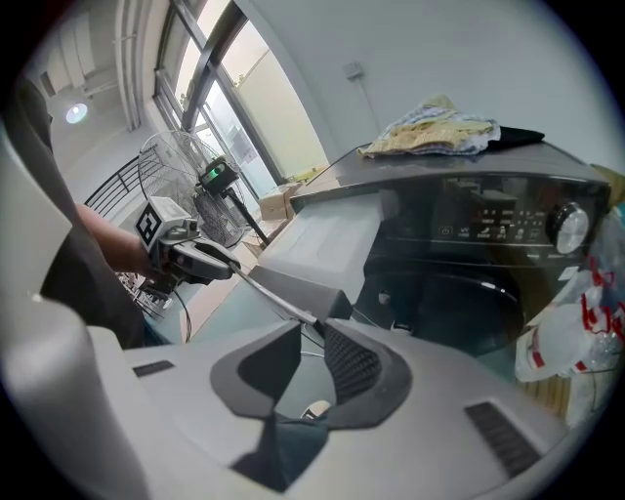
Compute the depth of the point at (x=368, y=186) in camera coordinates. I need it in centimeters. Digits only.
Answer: 18.9
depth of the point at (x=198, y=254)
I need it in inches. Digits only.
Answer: 7.8
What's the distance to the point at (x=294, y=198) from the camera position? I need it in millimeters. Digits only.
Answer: 310
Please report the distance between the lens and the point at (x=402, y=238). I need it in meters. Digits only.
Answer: 0.205
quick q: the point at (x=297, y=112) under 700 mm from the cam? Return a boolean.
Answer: false
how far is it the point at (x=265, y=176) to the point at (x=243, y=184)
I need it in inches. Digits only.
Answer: 21.9
